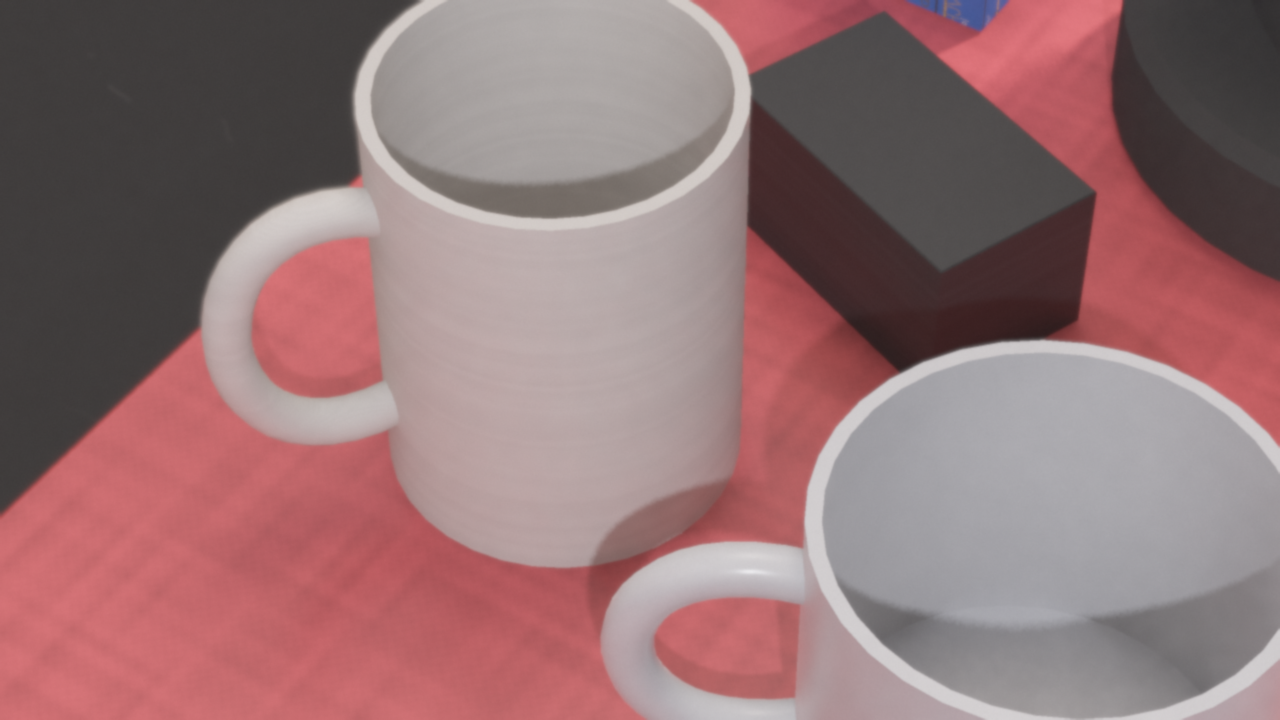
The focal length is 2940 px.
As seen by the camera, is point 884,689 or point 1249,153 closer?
point 884,689

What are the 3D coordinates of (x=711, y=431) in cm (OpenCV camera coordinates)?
(1.5, 1.5, 60.9)

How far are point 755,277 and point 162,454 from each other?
0.141m

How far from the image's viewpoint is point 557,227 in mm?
544

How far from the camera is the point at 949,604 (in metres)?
0.600

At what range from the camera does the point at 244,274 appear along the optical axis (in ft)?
1.864

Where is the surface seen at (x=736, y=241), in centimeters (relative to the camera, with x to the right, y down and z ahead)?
(1.9, -2.3, 58.0)

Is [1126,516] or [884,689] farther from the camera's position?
[1126,516]

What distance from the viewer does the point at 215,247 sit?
6.531 ft

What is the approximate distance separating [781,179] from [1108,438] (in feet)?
0.419

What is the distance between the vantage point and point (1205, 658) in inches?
22.83

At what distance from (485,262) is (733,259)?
56mm

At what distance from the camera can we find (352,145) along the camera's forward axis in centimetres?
206.0

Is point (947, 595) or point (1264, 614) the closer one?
point (1264, 614)

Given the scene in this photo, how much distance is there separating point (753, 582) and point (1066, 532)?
8.7 cm

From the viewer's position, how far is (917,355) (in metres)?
0.642

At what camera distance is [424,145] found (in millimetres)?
609
